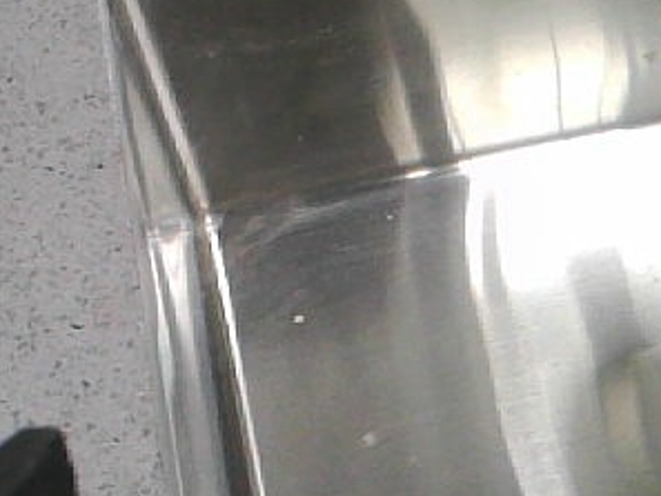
How far away from the viewer does the spot at 143,47 sit? Answer in metres. Answer in a sentence. Its depth is about 0.476 meters.
Looking at this photo, what's the depth of the spot at 401,56? Answer in metres. Tell me briefly. Close to 0.522 meters.
So how far away from us is the spot at 515,385 in this picture? Answer in metres. Tell me briefly. About 0.539 meters.
